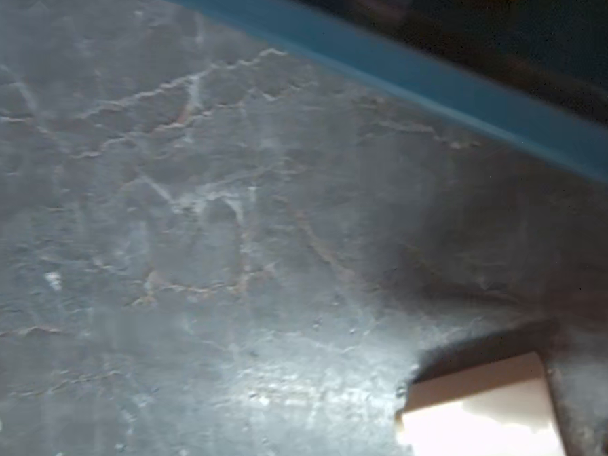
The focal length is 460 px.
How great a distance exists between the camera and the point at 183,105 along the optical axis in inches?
5.74

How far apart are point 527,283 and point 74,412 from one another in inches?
6.08

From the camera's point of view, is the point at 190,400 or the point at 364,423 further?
the point at 190,400

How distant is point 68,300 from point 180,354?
4.0 centimetres

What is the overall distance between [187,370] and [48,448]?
63 mm

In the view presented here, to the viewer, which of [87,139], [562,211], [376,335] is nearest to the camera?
[562,211]

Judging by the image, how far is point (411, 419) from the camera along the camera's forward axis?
0.117m

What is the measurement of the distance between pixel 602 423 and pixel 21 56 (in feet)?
0.645

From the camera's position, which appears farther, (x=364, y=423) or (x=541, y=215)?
(x=364, y=423)

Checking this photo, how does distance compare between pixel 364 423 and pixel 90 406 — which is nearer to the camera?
pixel 364 423

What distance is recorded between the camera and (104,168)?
159 mm

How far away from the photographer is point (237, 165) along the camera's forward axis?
14.2 cm

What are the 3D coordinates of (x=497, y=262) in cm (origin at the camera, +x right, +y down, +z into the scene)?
(5.2, 0.9, 11.6)

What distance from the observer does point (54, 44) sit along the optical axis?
0.159 metres

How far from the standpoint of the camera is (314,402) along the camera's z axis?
144 millimetres

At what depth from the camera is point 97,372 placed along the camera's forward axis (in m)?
0.173

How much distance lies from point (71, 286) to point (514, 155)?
14.2cm

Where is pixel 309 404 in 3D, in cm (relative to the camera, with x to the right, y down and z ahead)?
(0.3, 5.1, 14.5)

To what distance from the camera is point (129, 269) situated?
16.2cm

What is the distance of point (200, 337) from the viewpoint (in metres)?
0.156

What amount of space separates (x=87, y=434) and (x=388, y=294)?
115mm

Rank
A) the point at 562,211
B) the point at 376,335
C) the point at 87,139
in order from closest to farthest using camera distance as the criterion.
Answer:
the point at 562,211
the point at 376,335
the point at 87,139

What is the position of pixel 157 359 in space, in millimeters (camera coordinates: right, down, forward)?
(-43, 39, 164)
